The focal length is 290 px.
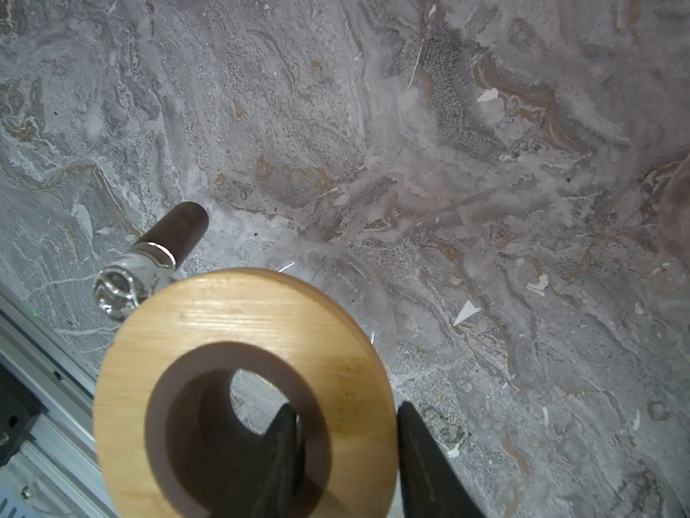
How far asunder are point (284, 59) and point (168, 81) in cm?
8.8

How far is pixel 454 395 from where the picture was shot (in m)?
0.202

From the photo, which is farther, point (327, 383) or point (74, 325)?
point (74, 325)

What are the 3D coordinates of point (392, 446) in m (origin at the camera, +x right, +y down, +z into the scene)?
(0.013, 0.048, 0.080)

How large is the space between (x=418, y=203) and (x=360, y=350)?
5.41 inches

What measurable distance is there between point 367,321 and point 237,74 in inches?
7.38

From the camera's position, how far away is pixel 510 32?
177 millimetres

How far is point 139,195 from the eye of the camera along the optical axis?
0.725 ft

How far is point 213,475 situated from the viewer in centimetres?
9.4

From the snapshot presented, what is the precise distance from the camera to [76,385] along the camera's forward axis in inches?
9.63

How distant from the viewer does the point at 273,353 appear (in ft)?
0.258

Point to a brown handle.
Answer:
(170,233)

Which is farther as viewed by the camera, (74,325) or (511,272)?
(74,325)

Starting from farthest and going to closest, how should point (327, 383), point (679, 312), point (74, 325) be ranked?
1. point (74, 325)
2. point (679, 312)
3. point (327, 383)

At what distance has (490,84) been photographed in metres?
0.181

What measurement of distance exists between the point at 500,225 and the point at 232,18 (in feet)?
0.742

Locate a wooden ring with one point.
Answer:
(243,314)

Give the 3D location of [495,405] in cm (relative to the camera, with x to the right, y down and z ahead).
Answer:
(10.3, 9.4, 19.9)

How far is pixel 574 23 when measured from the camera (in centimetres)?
17.2
